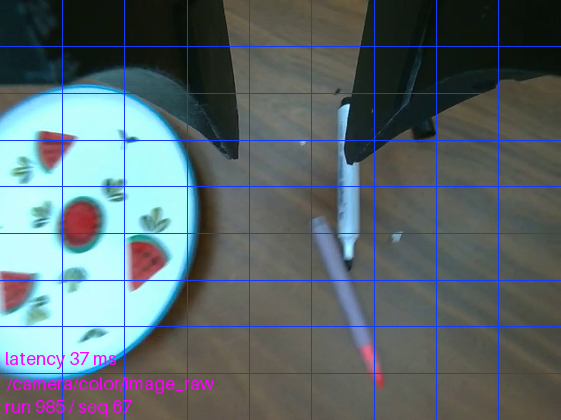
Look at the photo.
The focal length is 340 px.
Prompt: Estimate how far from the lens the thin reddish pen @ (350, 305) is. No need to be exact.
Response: About 20 centimetres

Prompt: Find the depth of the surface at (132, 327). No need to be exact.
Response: About 22 centimetres

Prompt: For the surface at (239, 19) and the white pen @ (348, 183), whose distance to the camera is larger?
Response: The surface at (239, 19)

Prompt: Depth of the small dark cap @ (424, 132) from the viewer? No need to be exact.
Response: About 22 centimetres

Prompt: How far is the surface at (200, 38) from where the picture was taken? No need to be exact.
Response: About 8 centimetres

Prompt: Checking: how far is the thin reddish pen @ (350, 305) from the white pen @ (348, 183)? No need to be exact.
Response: About 7 centimetres

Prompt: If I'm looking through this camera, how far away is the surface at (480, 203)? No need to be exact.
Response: About 21 centimetres

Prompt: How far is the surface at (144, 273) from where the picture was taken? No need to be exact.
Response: About 23 centimetres

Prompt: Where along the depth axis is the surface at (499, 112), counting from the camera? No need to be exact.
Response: About 21 centimetres

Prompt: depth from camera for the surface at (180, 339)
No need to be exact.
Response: About 23 centimetres

